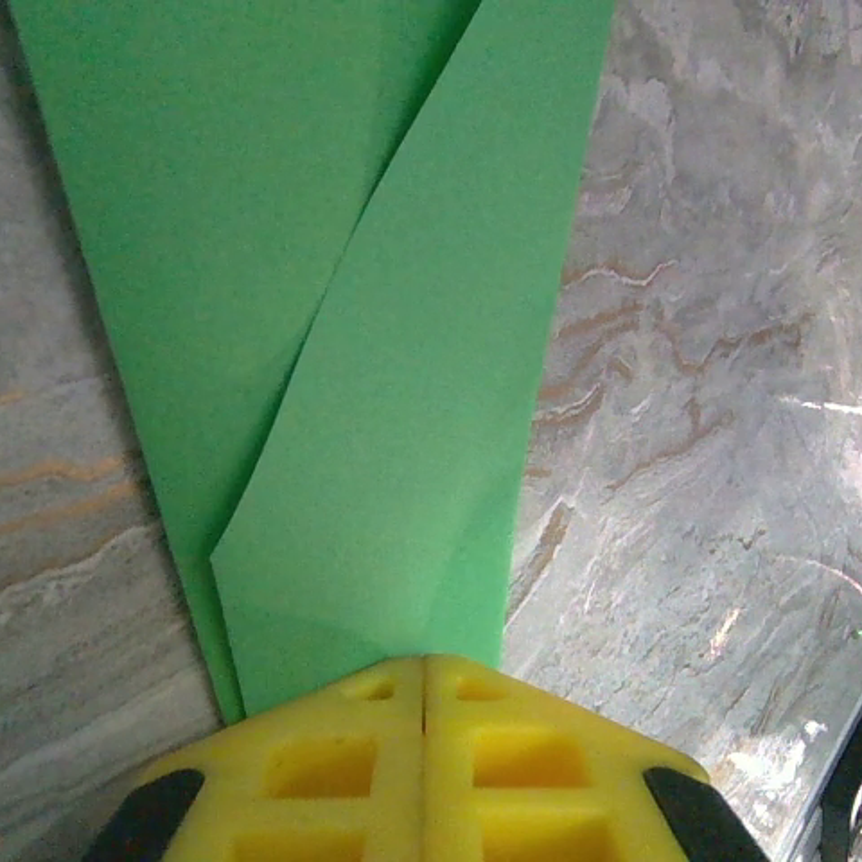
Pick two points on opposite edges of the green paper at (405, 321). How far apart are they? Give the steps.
Real size ≈ 7.2 cm
Edge pixels: (343, 674), (452, 55)
Apparent size = √((452 - 343)² + (674 - 55)²) = 629 px
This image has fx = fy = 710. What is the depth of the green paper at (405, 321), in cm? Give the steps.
Distance = focal length · real size / apparent size = 710 · 7.2 / 629 = 8.1 cm
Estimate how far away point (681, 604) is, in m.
0.151
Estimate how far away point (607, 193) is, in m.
0.105
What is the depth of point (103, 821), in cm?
6.8
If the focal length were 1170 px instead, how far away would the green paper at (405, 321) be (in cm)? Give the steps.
Distance = focal length · real size / apparent size = 1170 · 7.2 / 629 = 13.4 cm
